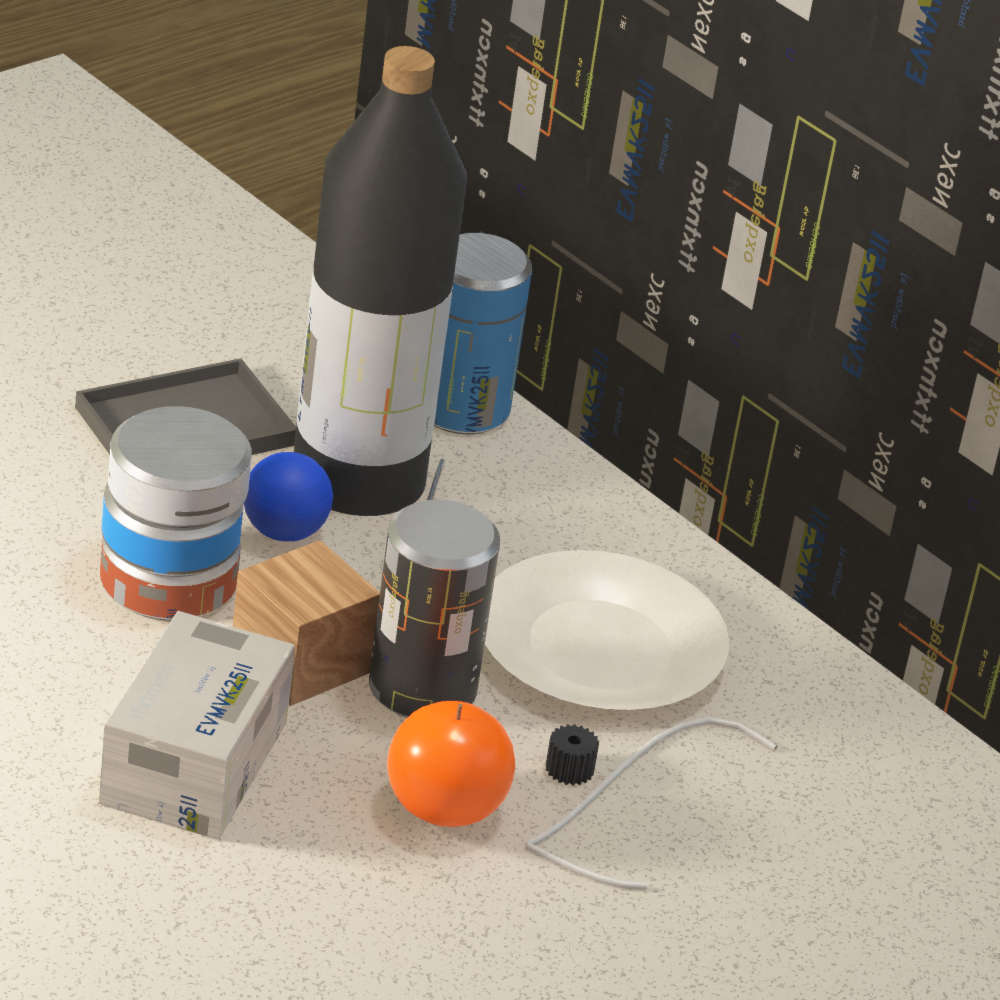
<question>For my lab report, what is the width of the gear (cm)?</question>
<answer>3 cm</answer>
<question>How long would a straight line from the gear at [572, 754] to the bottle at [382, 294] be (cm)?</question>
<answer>31 cm</answer>
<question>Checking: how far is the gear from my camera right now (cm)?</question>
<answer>209 cm</answer>
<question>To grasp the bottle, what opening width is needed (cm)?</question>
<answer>9 cm</answer>
